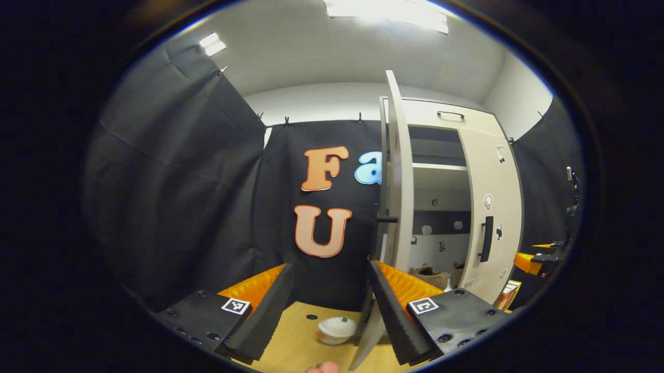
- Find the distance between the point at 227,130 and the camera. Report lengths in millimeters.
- roughly 694 millimeters
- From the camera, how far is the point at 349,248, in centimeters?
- roughly 85.0 centimeters
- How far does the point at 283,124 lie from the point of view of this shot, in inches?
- roughly 44.3 inches
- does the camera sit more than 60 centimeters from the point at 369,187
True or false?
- true
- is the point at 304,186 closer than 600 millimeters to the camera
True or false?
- false
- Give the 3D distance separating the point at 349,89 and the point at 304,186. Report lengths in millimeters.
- roughly 1459 millimeters
